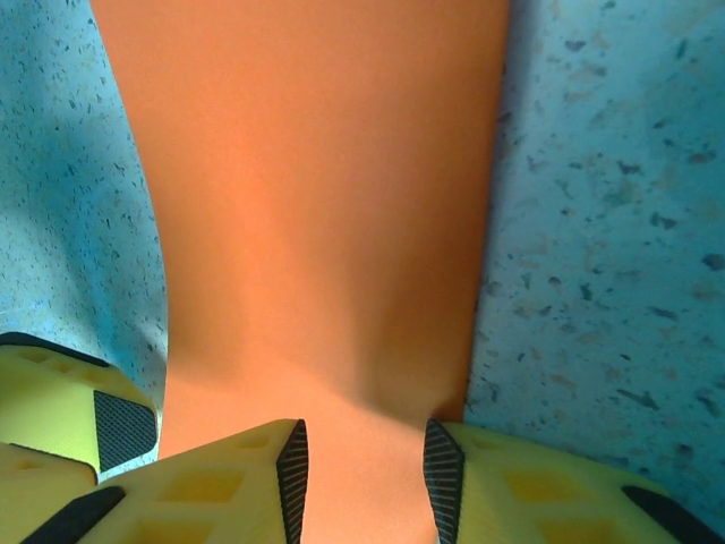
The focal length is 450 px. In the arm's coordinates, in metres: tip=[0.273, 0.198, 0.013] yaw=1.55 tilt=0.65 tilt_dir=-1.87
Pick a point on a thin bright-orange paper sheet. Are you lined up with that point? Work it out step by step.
Thin bright-orange paper sheet: pixel (316, 226)
Where the gripper would land, going straight down: (386, 427)
Gap right in the image ≈ -0.016 m
Gap up in the image ≈ 0.044 m
Image right, in the arm's axes = (cos(yaw), sin(yaw)) = (cos(1.55), sin(1.55)) = (0.021, 1.000)
Image up, in the arm's axes = (-sin(yaw), cos(yaw)) = (-1.000, 0.021)
Move = gap right × image right + gap up × image up = -0.016 × (0.021, 1.000) + 0.044 × (-1.000, 0.021) = (-0.044, -0.015) m
Goal = tip + move = (0.273, 0.198) + (-0.044, -0.015) = (0.229, 0.183) m
Distance to move = √((-0.044)² + (-0.015)²) = 0.046 m
Lined up (within 0.02 m)? 0.046 ≥ 0.02, so no
